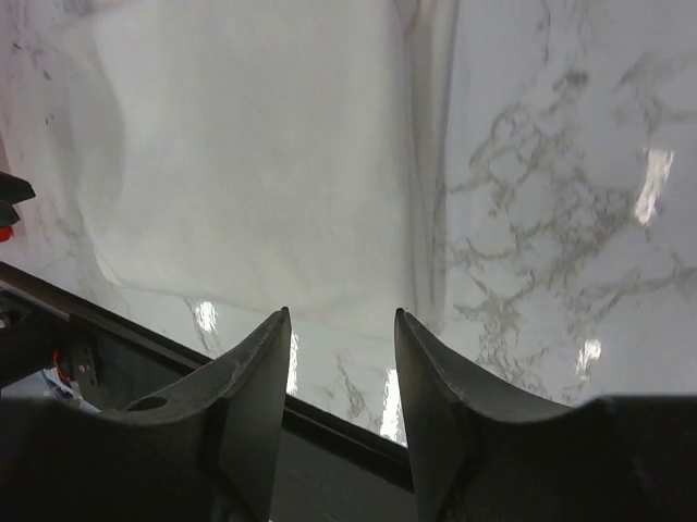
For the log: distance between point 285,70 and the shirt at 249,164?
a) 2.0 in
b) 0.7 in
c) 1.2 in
a) 2.0 in
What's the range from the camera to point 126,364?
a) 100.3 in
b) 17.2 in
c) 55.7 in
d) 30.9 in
b) 17.2 in
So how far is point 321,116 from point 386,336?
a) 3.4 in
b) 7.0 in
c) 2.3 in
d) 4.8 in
d) 4.8 in
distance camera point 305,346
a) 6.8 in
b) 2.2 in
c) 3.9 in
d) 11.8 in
d) 11.8 in
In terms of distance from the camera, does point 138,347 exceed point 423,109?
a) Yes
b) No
a) Yes
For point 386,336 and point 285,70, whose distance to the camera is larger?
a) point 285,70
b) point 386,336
b) point 386,336
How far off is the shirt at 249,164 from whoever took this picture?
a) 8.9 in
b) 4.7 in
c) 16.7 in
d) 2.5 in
a) 8.9 in
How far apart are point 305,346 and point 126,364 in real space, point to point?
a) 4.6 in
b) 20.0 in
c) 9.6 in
c) 9.6 in
